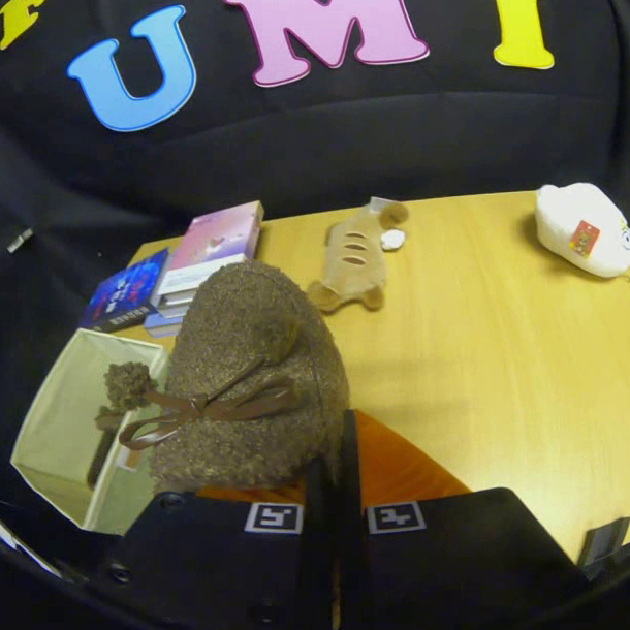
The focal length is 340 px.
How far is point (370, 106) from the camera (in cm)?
60.5
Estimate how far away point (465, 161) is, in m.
0.692
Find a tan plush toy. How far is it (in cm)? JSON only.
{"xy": [353, 253], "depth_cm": 50.9}
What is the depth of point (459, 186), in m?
0.744
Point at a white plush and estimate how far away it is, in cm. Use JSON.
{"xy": [573, 209], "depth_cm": 40.1}
